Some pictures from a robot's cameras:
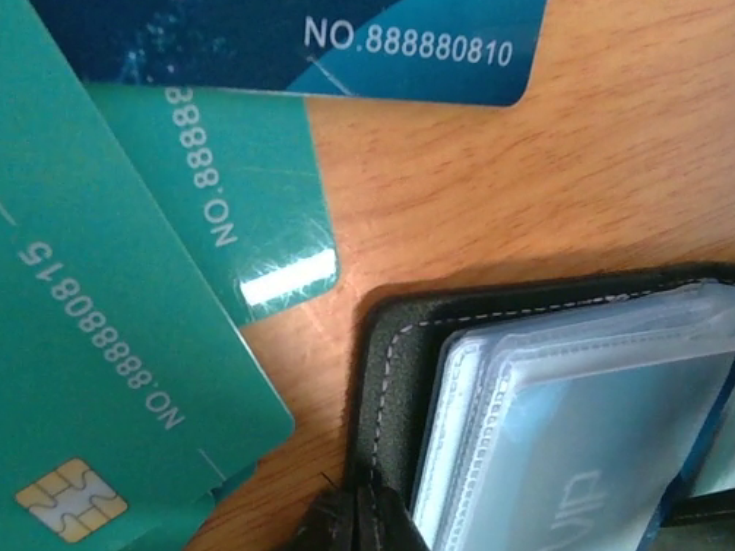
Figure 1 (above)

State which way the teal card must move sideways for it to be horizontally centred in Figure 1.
Right.

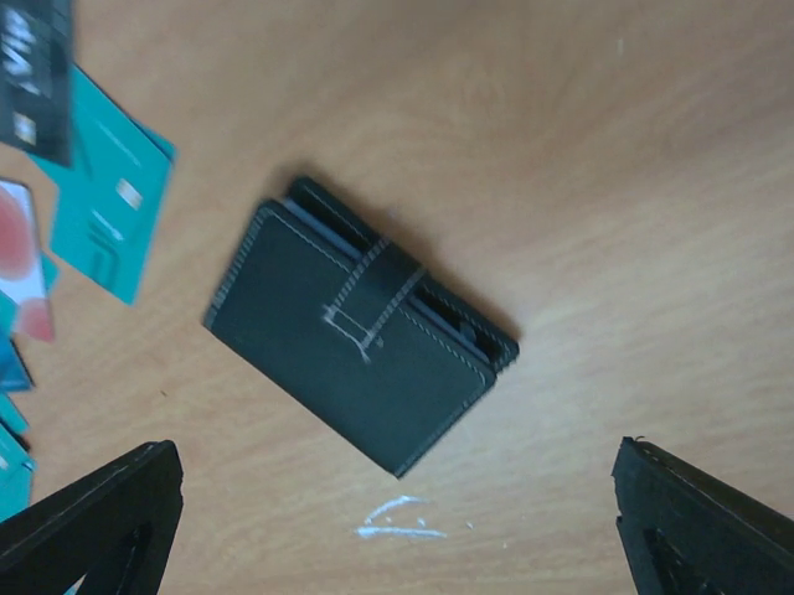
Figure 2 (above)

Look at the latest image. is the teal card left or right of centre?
Left.

